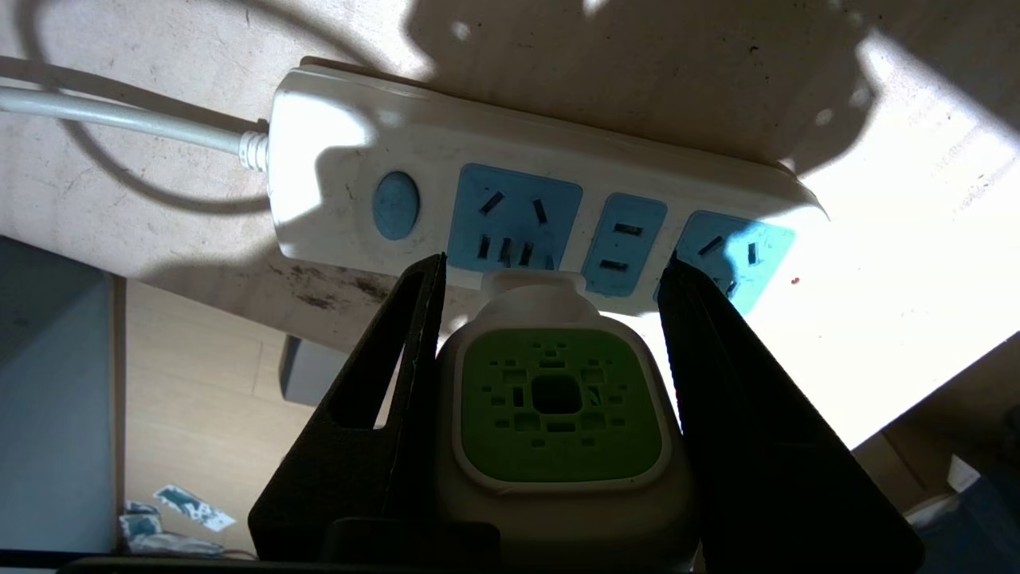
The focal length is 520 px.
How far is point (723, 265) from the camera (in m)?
0.160
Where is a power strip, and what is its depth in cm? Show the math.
Position in the image: (517, 191)
Edge pixels: (269, 154), (788, 260)
Apparent size = sqrt((788 - 269)^2 + (260 - 154)^2) = 530 px
Physical size ≈ 15.4 cm
Distance = focal length * physical size / apparent size = 520 * 15.4 / 530 = 15.1 cm
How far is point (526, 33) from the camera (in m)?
0.147
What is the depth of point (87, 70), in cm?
15.4
